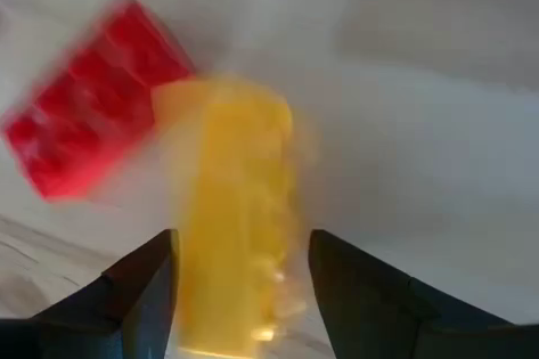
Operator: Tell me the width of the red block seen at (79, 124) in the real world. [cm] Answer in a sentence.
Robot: The red block seen at (79, 124) is approximately 3.2 cm in width.
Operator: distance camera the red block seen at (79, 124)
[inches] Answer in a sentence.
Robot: The distance from the camera to the red block seen at (79, 124) is 4.5 in.
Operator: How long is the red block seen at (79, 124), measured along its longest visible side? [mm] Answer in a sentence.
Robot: From one end to the other, the red block seen at (79, 124) is roughly 63 mm.
